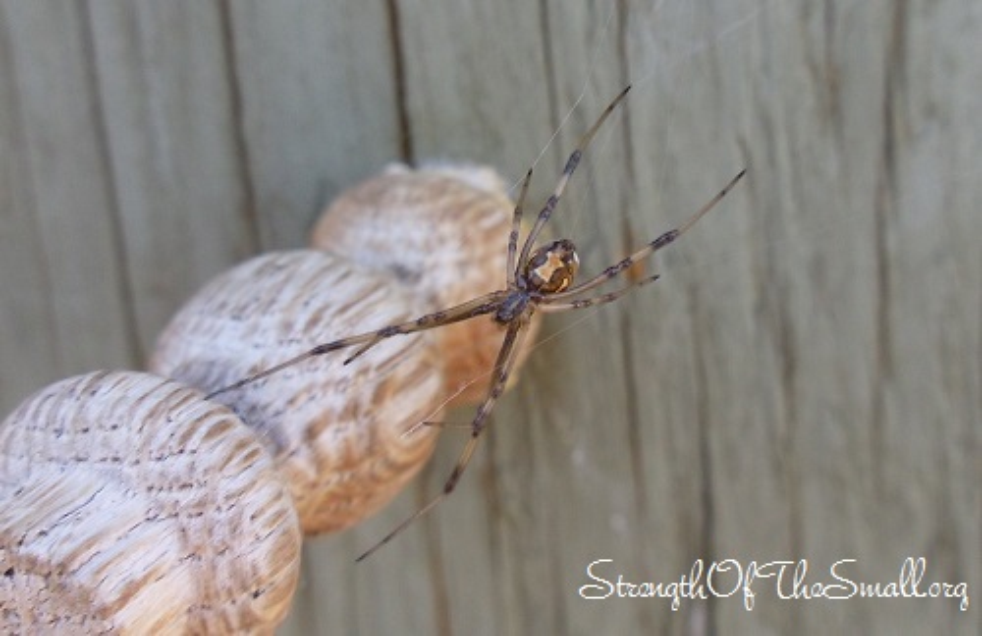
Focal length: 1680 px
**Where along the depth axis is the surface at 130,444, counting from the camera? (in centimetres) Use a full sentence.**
From the lens, the surface at 130,444 is about 6.4 centimetres away.

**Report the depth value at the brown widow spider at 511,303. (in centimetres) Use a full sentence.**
The estimated depth of the brown widow spider at 511,303 from the camera is 8.3 centimetres.

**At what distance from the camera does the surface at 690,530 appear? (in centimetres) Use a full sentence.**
The surface at 690,530 sits 8.4 centimetres from the camera.

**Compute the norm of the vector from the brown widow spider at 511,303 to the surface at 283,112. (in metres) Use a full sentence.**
The distance of the brown widow spider at 511,303 from the surface at 283,112 is about 0.015 metres.

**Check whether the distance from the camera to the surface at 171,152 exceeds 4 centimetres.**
Yes

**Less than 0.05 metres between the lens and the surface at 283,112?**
No

